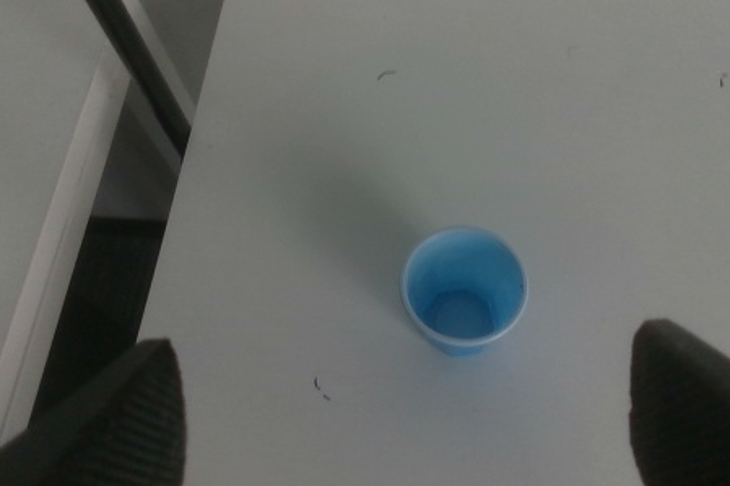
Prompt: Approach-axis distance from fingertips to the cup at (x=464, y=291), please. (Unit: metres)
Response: Approx. 0.325 metres.

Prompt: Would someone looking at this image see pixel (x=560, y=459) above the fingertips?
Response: No.

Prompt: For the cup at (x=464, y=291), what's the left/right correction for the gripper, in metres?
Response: For the cup at (x=464, y=291): 0.045 metres to the right.

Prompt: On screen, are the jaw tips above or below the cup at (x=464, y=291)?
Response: The jaw tips appear below the cup at (x=464, y=291) in the image.

